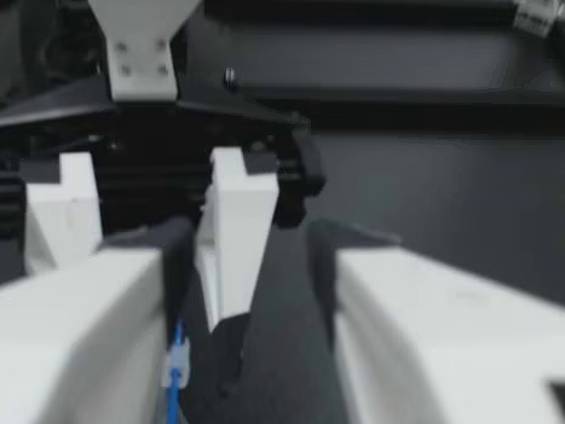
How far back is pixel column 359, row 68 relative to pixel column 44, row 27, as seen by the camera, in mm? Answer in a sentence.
Subtracting the depth of pixel column 44, row 27 from that of pixel column 359, row 68 gives 130 mm.
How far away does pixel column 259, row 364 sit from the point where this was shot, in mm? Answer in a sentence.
Looking through the camera, pixel column 259, row 364 is about 391 mm away.
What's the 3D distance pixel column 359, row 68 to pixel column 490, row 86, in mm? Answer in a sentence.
As the crow flies, pixel column 359, row 68 to pixel column 490, row 86 is 112 mm.
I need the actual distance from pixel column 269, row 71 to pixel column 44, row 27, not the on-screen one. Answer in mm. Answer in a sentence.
A string stretched from pixel column 269, row 71 to pixel column 44, row 27 would measure 191 mm.
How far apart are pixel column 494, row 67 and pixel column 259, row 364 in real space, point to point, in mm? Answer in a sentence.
A straight line from pixel column 494, row 67 to pixel column 259, row 364 would be 412 mm long.
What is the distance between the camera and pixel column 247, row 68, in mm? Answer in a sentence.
Seen from the camera, pixel column 247, row 68 lies at a depth of 640 mm.
